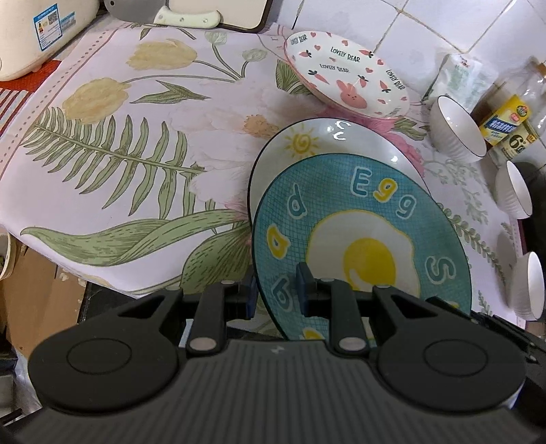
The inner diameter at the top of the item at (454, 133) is 110 mm.
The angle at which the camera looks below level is 66 deg.
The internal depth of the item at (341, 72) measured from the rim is 25 mm.
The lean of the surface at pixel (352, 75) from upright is 89 deg.
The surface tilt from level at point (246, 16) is 79 deg.
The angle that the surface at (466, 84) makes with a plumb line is 25 deg.
